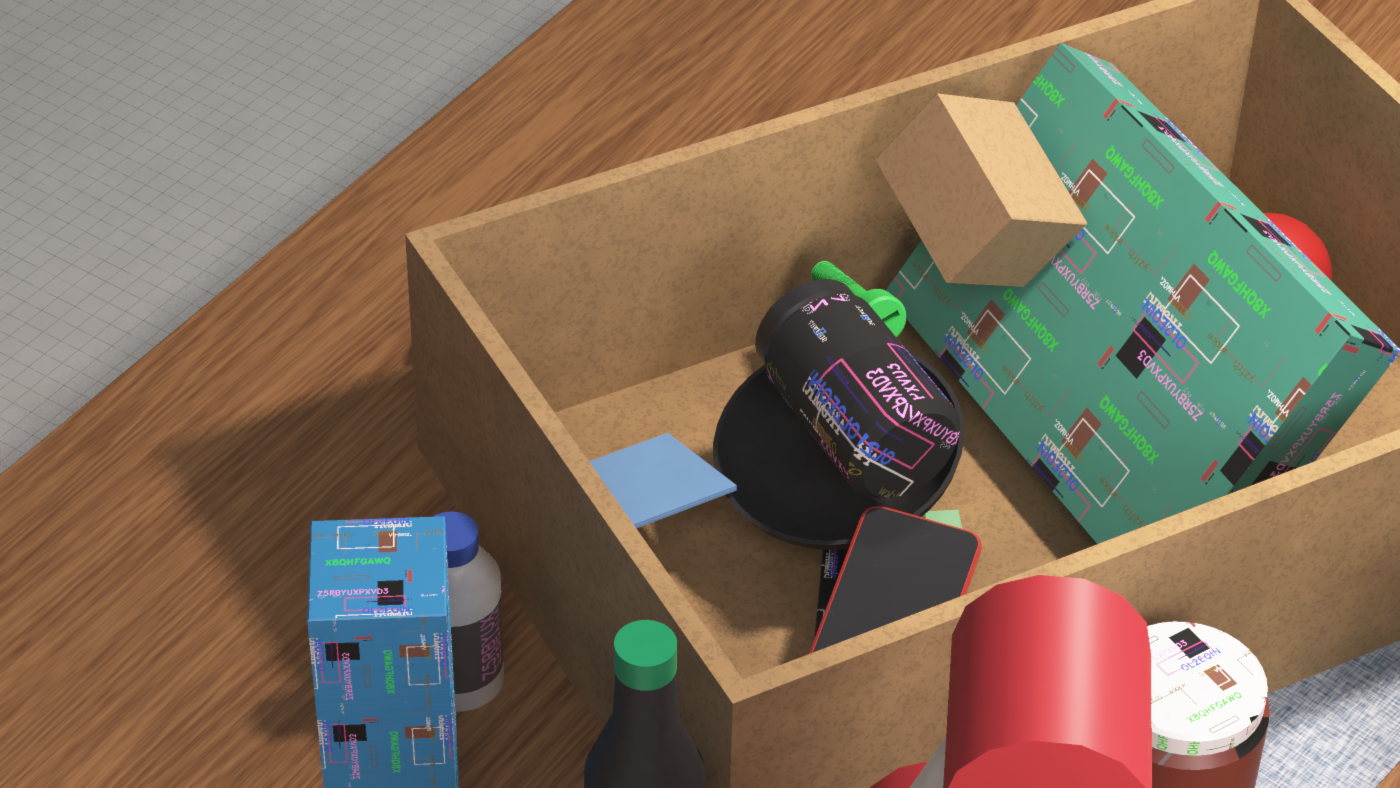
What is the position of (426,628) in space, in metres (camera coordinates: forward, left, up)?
(1.545, 0.133, -0.114)

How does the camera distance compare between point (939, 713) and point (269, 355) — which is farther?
point (269, 355)

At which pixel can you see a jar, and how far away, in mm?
[857,389], 1762 mm

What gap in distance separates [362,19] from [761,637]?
1.598 meters

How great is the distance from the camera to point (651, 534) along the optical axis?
1.874m

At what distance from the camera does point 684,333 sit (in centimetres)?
196.1

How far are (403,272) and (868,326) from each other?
385mm

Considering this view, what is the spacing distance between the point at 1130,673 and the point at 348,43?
6.662 feet

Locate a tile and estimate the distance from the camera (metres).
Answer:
[659, 479], 1.824 metres

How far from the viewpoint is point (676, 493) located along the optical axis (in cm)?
181.1

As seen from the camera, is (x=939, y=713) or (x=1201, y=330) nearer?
(x=939, y=713)

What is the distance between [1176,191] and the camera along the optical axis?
183.9cm

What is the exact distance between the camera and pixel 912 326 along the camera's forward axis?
2014 mm

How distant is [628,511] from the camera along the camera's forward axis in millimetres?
1795

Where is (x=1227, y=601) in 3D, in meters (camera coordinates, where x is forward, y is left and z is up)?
(1.712, -0.285, -0.112)

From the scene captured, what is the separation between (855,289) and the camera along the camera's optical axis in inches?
74.41

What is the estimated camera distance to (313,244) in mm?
2067

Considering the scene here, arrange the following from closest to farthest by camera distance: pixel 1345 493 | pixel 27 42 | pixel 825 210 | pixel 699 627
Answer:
pixel 699 627 → pixel 1345 493 → pixel 825 210 → pixel 27 42

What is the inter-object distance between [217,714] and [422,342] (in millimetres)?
249
